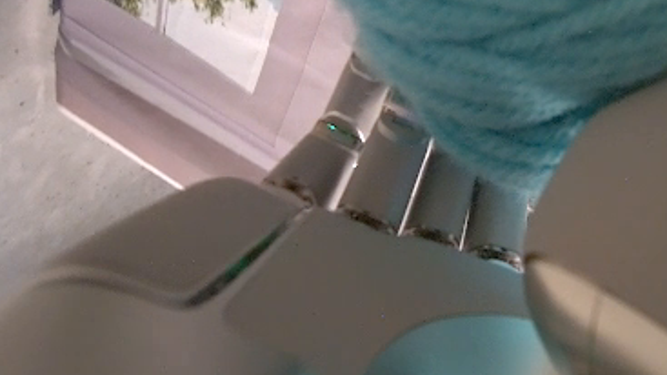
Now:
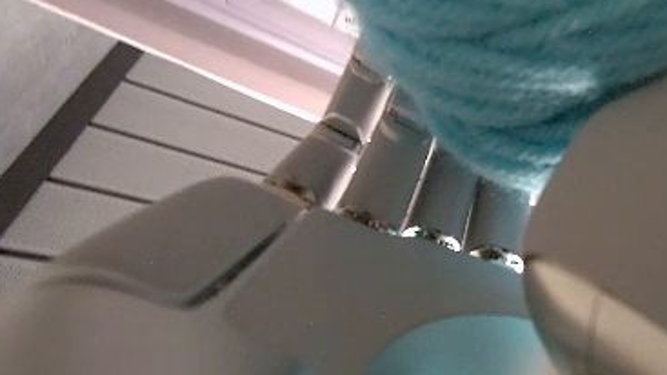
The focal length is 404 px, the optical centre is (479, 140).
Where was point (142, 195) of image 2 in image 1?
hidden
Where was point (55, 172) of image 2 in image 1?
hidden
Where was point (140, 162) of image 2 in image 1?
hidden
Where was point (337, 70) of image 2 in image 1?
hidden
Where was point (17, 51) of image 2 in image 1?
[123, 183]
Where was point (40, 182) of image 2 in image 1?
hidden
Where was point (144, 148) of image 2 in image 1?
hidden
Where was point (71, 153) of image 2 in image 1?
hidden
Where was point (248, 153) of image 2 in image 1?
hidden
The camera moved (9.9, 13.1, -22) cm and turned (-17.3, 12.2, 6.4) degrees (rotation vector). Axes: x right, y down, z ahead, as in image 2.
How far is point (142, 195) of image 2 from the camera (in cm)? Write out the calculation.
Match in image 1: hidden, so can't triangulate
Estimated depth ≈ 120.7 cm
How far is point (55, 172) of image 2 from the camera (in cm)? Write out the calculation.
Match in image 1: hidden, so can't triangulate
Estimated depth ≈ 111.5 cm
